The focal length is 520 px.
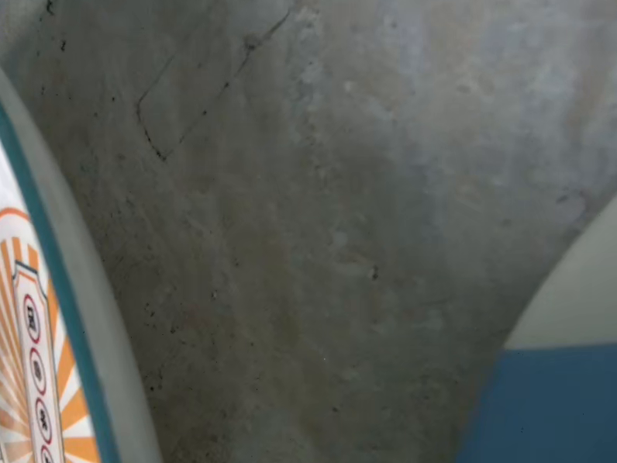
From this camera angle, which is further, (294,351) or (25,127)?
(294,351)

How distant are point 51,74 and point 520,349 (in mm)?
149

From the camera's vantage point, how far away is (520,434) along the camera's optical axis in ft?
0.300

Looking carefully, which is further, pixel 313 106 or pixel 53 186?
pixel 313 106

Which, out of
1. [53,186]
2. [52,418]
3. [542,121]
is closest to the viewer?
[53,186]

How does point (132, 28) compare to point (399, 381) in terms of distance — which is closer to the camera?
point (399, 381)

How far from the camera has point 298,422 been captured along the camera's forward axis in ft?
0.391

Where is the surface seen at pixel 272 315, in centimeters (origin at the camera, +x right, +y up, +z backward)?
(-0.9, -1.9, -12.3)

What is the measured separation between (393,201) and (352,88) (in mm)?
23

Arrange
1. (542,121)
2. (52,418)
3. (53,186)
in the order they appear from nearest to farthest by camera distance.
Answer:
(53,186) → (542,121) → (52,418)

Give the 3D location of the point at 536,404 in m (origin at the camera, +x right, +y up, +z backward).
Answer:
(0.034, -0.026, -0.091)

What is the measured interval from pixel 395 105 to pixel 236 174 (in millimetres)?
38

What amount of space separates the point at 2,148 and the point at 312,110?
0.226 ft

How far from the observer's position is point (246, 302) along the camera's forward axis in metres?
0.126

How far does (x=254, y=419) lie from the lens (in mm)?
124

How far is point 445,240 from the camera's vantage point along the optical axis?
107 mm

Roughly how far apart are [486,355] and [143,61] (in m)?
0.107

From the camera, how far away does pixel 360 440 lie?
0.113m

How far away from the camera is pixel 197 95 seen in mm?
134

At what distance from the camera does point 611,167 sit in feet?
0.319

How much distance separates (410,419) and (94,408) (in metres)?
0.072

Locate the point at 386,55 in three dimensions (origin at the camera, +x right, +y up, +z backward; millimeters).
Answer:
(13, 31, -113)

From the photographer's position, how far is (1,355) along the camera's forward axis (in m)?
0.152
